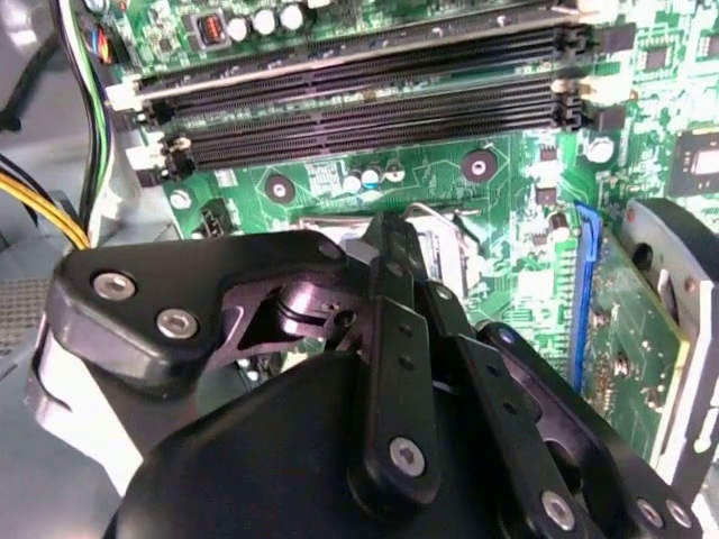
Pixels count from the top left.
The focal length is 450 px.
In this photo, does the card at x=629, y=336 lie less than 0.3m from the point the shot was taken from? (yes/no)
yes

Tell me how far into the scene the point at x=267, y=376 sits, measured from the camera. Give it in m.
Looks like 0.219m.

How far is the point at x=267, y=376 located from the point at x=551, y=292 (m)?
Roughly 0.136m in a straight line.

